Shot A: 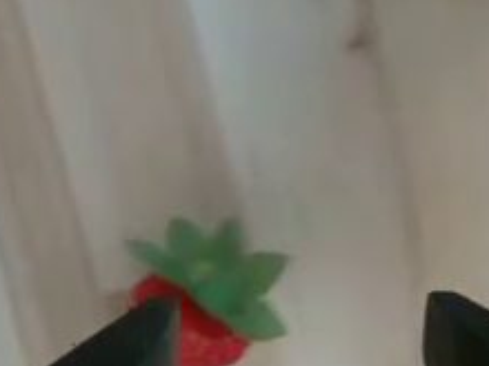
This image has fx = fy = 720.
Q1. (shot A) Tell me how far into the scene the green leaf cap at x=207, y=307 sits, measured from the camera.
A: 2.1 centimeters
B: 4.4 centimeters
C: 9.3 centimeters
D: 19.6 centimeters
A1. D

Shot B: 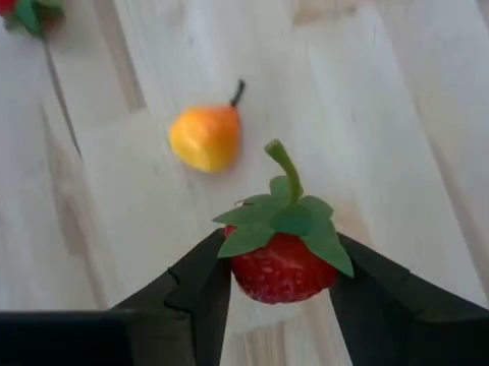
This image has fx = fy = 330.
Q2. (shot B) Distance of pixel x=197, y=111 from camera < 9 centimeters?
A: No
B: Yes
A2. A

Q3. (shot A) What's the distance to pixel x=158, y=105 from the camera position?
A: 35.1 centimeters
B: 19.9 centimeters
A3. B

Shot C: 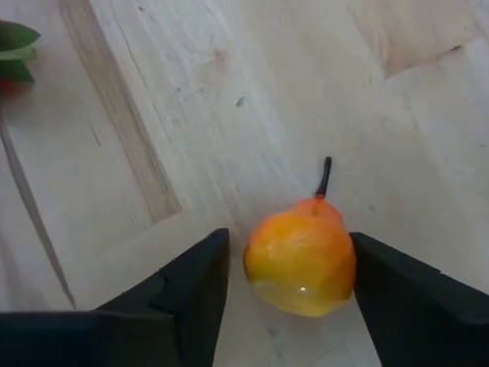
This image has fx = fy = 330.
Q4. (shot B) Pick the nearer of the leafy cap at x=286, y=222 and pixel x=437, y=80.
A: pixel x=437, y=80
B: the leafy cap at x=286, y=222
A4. B

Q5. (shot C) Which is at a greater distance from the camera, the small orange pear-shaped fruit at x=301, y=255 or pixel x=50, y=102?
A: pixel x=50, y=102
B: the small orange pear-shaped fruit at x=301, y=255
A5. A

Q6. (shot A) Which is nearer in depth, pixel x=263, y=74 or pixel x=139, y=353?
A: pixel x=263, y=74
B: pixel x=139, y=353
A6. B

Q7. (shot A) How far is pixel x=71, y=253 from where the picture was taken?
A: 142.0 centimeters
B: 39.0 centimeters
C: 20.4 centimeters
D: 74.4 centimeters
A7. C

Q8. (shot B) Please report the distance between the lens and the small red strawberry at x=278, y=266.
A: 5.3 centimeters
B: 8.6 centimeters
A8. B

